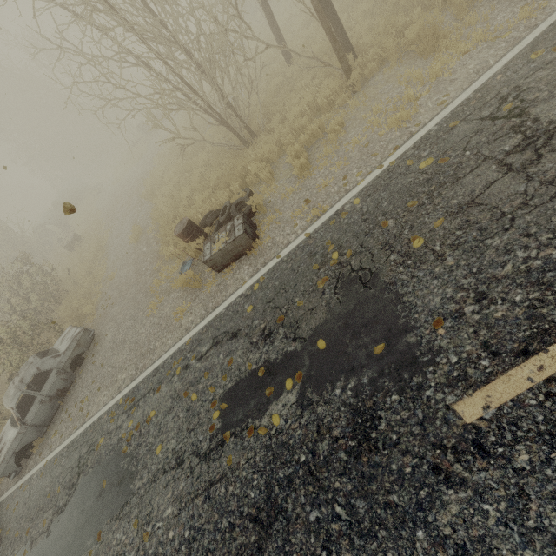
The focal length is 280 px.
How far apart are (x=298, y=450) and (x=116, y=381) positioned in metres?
5.90

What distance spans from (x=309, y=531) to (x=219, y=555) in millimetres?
1282

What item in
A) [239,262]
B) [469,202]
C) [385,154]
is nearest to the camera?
[469,202]

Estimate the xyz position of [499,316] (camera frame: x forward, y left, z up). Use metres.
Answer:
(2.75, -2.19, -0.38)

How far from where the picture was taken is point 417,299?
131 inches

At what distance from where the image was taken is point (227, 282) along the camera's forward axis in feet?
20.8

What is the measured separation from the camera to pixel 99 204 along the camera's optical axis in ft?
78.6

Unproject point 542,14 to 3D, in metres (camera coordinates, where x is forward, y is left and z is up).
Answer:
(4.56, -4.34, 4.33)

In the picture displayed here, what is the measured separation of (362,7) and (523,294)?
9922 mm

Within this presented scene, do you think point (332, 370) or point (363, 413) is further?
point (332, 370)

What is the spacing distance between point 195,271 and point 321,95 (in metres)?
6.01

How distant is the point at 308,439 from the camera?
3.29 metres

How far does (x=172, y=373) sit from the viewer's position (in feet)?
18.5

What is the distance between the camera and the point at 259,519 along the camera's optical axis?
10.4 feet

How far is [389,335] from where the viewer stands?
331 centimetres

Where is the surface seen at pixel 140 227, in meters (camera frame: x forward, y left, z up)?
(12.74, 6.31, 2.33)

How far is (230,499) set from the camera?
11.5ft

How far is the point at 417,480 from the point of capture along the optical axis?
253 cm

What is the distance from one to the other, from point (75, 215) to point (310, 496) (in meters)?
32.5

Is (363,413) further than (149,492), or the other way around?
(149,492)

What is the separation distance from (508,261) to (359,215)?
2.20 metres

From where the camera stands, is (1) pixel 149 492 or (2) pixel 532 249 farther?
(1) pixel 149 492

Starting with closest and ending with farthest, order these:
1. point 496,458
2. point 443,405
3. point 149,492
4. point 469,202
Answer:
point 496,458 < point 443,405 < point 469,202 < point 149,492
